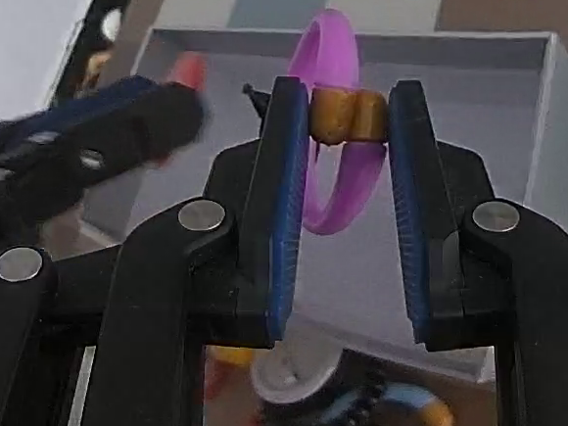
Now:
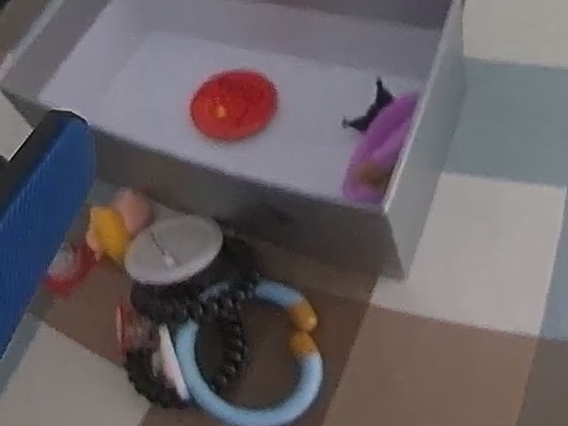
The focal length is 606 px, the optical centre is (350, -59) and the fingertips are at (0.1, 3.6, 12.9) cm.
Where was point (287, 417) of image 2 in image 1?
out of view
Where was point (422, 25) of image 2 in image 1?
[520, 65]
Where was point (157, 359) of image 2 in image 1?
out of view
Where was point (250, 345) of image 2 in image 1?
out of view
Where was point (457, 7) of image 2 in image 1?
[556, 43]
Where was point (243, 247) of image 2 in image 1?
[365, 358]
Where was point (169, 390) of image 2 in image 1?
out of view
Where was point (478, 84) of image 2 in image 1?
out of view
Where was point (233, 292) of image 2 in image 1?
[364, 400]
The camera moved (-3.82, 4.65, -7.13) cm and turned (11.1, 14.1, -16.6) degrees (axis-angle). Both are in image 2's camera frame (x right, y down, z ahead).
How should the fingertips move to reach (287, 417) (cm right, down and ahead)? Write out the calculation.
Same point in image 1: out of view, so can't triangulate
Depth ≈ 15.5 cm
Right of the camera ≈ -2.1 cm
Down from the camera ≈ 15.9 cm
Offset = (right, down, depth) − fingertips = (-2.1, 15.9, 15.5) − (0.1, 3.6, 12.9) = (-2.2, 12.3, 2.6) cm
Between the fingers? no
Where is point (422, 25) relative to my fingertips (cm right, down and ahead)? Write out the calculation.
Same point in image 1: (520, 65)
Lens distortion: small
Corrected for the turn = (520, 65) rotated by (-11.1, -14.1, 16.6) degrees = (313, 211)
Shift in y = 211 − 25 = 186 px
Pixels from centre = 211 − (-59) = 270 px
Depth = (focal length × move down − pixels from centre × move ahead) ÷ shift = (606 × 4.65 − 270 × (-7.13)) ÷ 186 = (2817.9 − (-1925.1)) ÷ 186 = 4743 ÷ 186 = 25.5 cm
Right of the camera = (x − centre x) × depth ÷ focal length = (422 − 350) × 25.5 ÷ 606 = 3.0 cm
Down from the camera = (y − centre y) × depth ÷ focal length = (25 − (-59)) × 25.5 ÷ 606 = 3.5 cm
Offset = (right, down, depth) − fingertips = (3.0, 3.5, 25.5) − (0.1, 3.6, 12.9) = (2.9, -0.1, 12.6) cm
Between the fingers? no
